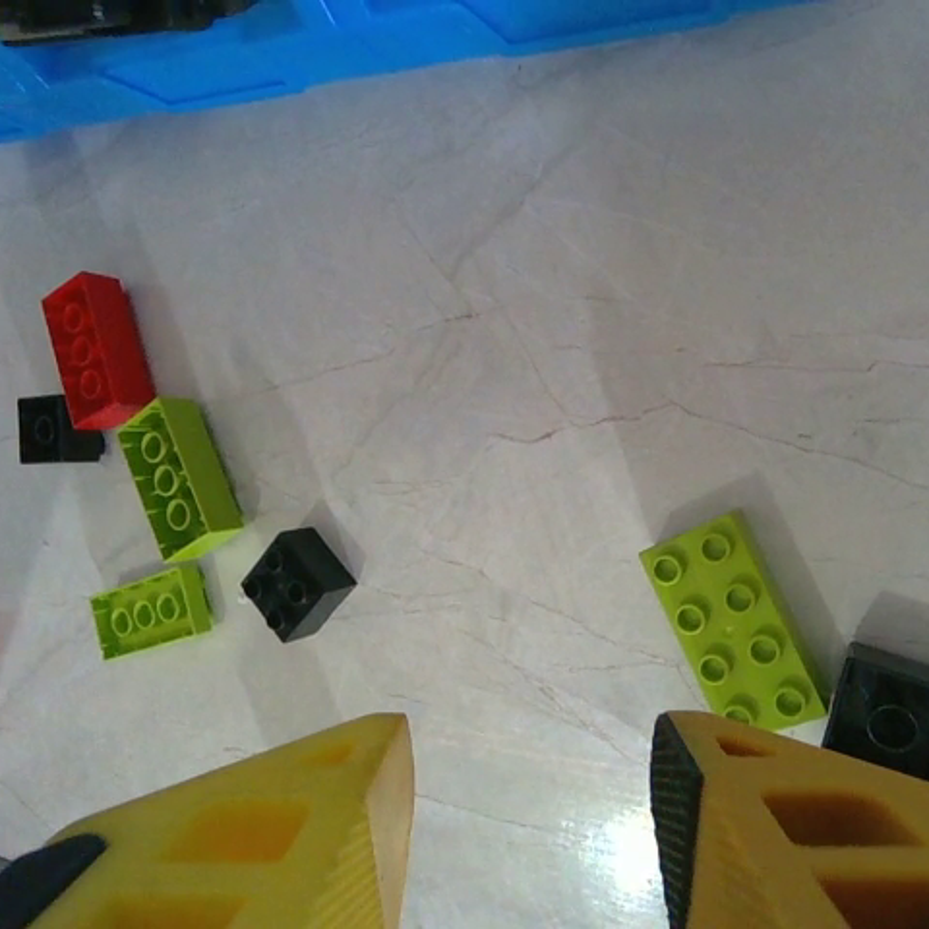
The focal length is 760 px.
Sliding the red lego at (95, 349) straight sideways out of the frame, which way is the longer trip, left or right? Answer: Right.
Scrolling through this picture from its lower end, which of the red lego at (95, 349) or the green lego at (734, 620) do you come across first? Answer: The green lego.
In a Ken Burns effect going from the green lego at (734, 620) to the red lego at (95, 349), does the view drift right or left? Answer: Left.
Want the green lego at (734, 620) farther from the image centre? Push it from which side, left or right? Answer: Left.
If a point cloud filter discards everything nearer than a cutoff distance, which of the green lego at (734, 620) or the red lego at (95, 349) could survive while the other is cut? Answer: The red lego.
